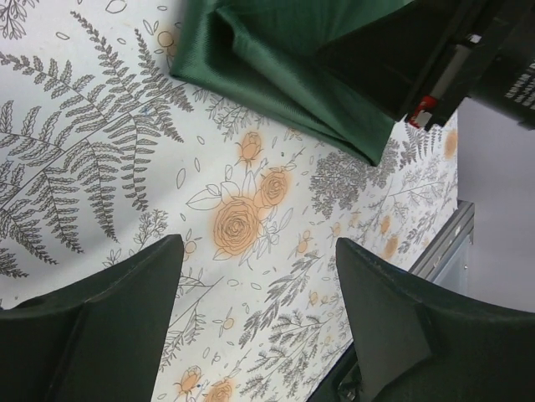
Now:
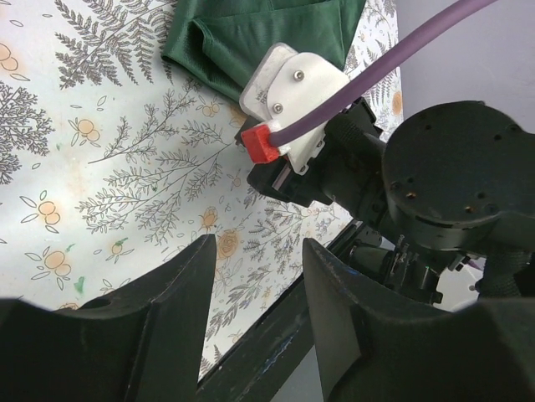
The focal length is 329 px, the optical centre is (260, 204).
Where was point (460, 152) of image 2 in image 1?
out of view
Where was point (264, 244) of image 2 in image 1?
[269, 376]
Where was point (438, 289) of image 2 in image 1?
out of view
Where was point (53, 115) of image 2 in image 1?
out of view
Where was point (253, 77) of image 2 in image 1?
moved
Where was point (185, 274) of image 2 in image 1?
on the gripper
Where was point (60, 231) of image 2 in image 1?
out of view
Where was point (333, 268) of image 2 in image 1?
on the gripper
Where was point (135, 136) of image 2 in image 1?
hidden
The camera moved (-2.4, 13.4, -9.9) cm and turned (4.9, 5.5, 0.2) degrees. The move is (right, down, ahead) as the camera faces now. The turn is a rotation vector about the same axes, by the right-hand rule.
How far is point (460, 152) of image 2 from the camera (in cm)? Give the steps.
Match in image 1: out of view, so can't triangulate
Depth by eye ≈ 13.5 cm
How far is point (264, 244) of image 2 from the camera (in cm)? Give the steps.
Match in image 1: (269, 376)
Lens distortion: small
Corrected for the turn = (269, 376) rotated by (-4.9, -5.5, -0.2) degrees = (238, 414)
Parallax in y = 414 - 244 = 170 px
Pixels from centre = 414 - 204 = 210 px
Depth = (focal length * move down - pixels from centre * move ahead) / parallax = (329 * 13.4 - 210 * (-9.9)) / 170 = (4408.6 - (-2079)) / 170 = 6487.6 / 170 = 38.2 cm
